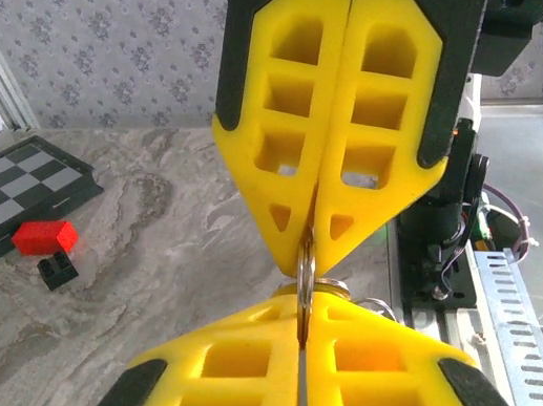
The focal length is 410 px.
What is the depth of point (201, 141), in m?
0.678
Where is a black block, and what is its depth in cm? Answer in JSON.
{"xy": [57, 272], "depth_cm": 45.1}
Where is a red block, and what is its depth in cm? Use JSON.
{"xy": [44, 236], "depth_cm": 48.4}
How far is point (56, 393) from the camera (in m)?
0.359
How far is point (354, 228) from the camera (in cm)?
9.1
